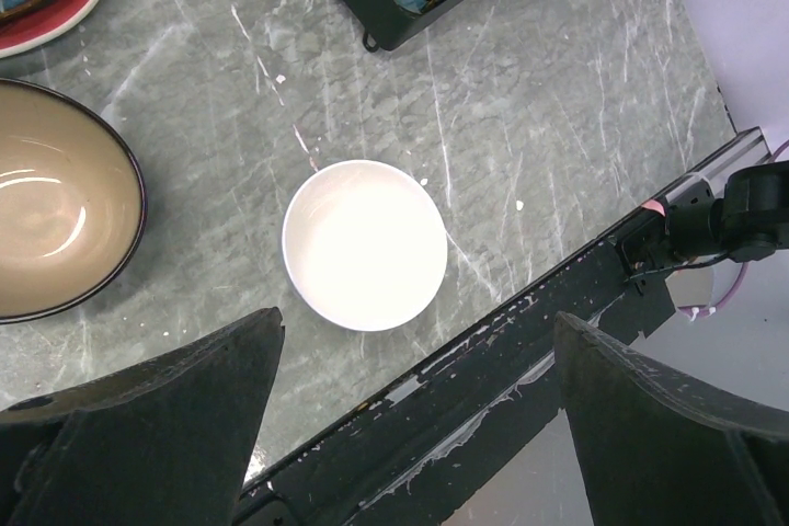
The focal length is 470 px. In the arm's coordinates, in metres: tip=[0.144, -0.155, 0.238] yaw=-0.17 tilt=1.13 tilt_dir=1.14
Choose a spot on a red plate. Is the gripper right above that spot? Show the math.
Red plate: pixel (1, 41)
Going straight down, the gripper lands at: (274, 336)
Offset right in the image ~ -0.168 m
Offset up in the image ~ 0.161 m
Image right, in the arm's axes = (cos(yaw), sin(yaw)) = (cos(-0.17), sin(-0.17)) = (0.986, -0.169)
Image up, in the arm's axes = (-sin(yaw), cos(yaw)) = (0.169, 0.986)
Move = offset right * image right + offset up * image up = -0.168 * (0.986, -0.169) + 0.161 * (0.169, 0.986) = (-0.138, 0.187) m
Target = tip + move = (0.144, -0.155) + (-0.138, 0.187) = (0.006, 0.032) m
Length of the move = sqrt((-0.138)**2 + 0.187**2) = 0.232 m
Lined up (within 0.02 m)? 0.232 >= 0.02, so no
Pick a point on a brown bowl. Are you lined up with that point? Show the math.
Brown bowl: pixel (57, 178)
Going straight down, the gripper lands at: (274, 336)
Offset right in the image ~ -0.137 m
Offset up in the image ~ 0.091 m
Image right, in the arm's axes = (cos(yaw), sin(yaw)) = (cos(-0.17), sin(-0.17)) = (0.986, -0.169)
Image up, in the arm's axes = (-sin(yaw), cos(yaw)) = (0.169, 0.986)
Move = offset right * image right + offset up * image up = -0.137 * (0.986, -0.169) + 0.091 * (0.169, 0.986) = (-0.120, 0.113) m
Target = tip + move = (0.144, -0.155) + (-0.120, 0.113) = (0.024, -0.042) m
Length of the move = sqrt((-0.120)**2 + 0.113**2) = 0.165 m
Lined up (within 0.02 m)? 0.165 >= 0.02, so no
